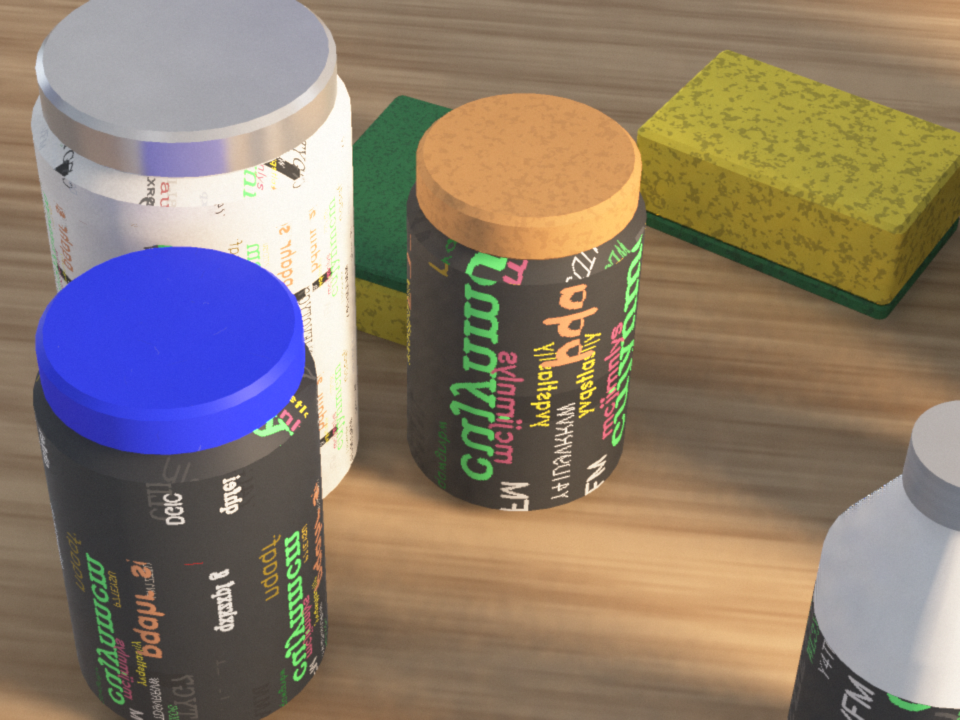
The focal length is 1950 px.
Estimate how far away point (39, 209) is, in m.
0.722
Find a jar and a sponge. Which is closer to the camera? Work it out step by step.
Jar: pixel (185, 483), depth ~ 47.3 cm
Sponge: pixel (801, 181), depth ~ 67.7 cm
Depths: 47.3 < 67.7
Closer to the camera: jar
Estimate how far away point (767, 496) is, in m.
0.619
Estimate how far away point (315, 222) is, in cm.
53.6
